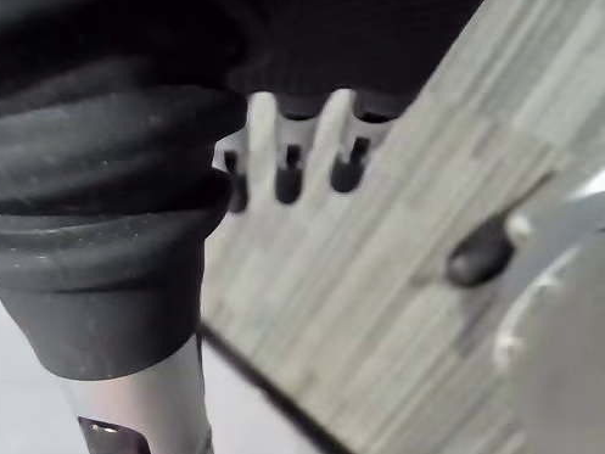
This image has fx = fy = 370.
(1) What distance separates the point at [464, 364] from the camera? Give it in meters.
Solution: ~0.594 meters
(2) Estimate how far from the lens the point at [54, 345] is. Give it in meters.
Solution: ~0.061 meters
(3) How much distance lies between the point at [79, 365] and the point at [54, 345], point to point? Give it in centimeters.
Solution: ~0.6 centimeters
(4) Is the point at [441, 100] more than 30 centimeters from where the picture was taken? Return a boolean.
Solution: True
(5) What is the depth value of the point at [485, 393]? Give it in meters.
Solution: ~0.581 meters
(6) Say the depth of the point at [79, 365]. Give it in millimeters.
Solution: ~63 millimeters
